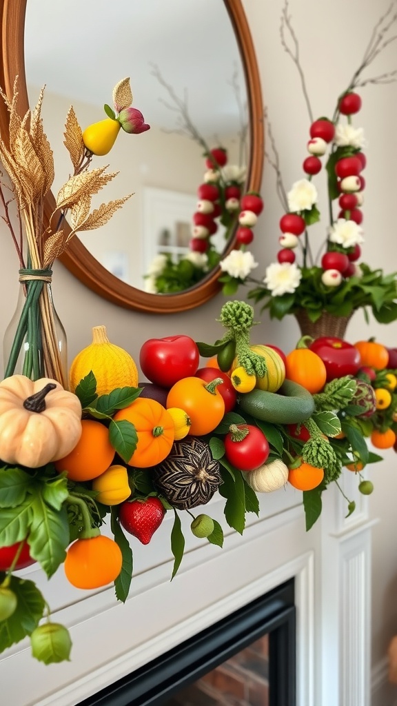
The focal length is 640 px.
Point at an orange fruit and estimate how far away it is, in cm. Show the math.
Pixel: (88, 453)
Edge pixels: (72, 480), (105, 427)
Apparent size = √((105 - 72)² + (480 - 427)²) = 62 px
Physical size ≈ 7.7 cm
Distance from the camera = focal length · physical size / apparent size = 640 · 7.7 / 62 = 79.5 cm
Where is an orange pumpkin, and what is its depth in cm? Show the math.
Pixel: (149, 431)
Edge pixels: (143, 398), (154, 465)
Apparent size = √((154 - 143)² + (465 - 398)²) = 68 px
Physical size ≈ 8.9 cm
Distance from the camera = focal length · physical size / apparent size = 640 · 8.9 / 68 = 83.8 cm
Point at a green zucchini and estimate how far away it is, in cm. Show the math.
Pixel: (279, 404)
Edge pixels: (238, 404), (313, 404)
Apparent size = 313 - 238 = 75 px
Physical size ≈ 11.4 cm
Distance from the camera = focal length · physical size / apparent size = 640 · 11.4 / 75 = 97.3 cm
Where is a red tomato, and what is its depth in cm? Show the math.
Pixel: (169, 359)
Edge pixels: (140, 365), (198, 353)
Apparent size = √((198 - 140)² + (365 - 353)²) = 59 px
Physical size ≈ 9.0 cm
Distance from the camera = focal length · physical size / apparent size = 640 · 9.0 / 59 = 97.6 cm
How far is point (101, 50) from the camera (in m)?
1.117
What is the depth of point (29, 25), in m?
1.016
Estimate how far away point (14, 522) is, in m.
0.698
